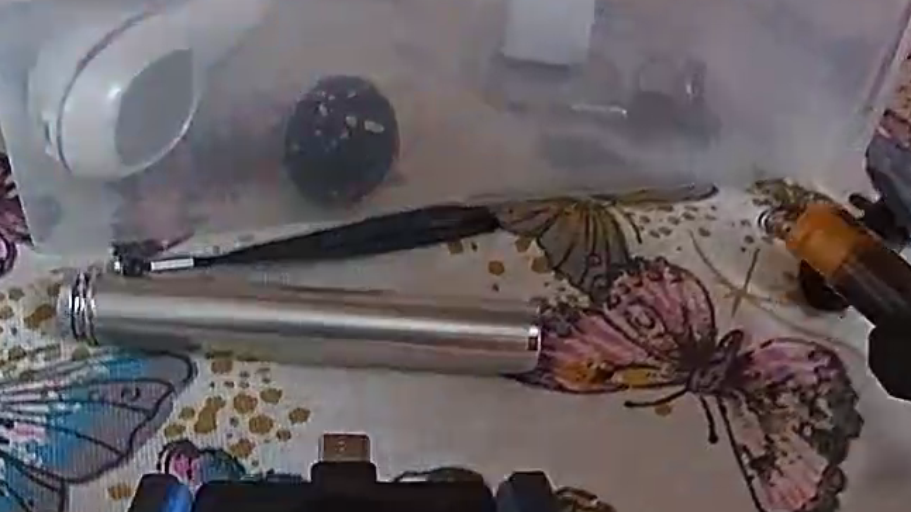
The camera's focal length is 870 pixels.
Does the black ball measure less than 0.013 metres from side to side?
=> No.
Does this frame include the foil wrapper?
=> No.
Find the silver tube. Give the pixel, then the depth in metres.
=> (304,329), 0.183 metres
